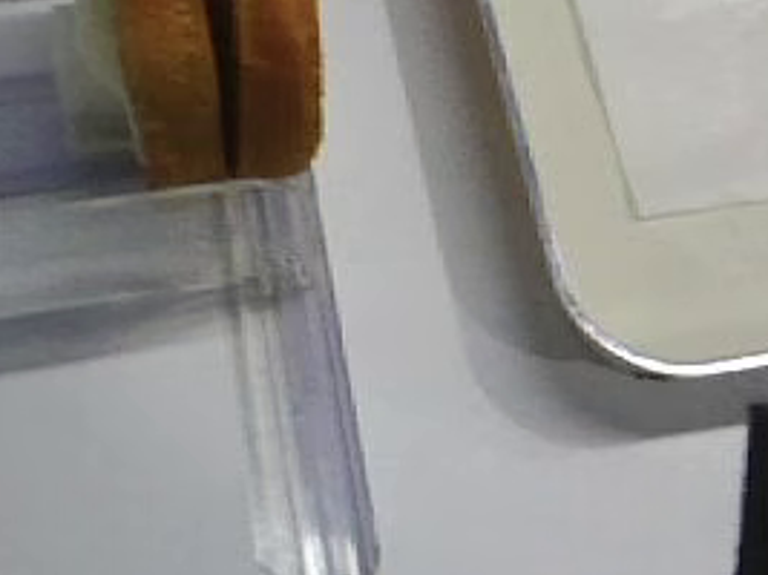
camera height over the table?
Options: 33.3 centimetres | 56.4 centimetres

33.3 centimetres

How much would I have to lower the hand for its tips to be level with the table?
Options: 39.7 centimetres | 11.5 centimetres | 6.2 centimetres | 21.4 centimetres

21.4 centimetres

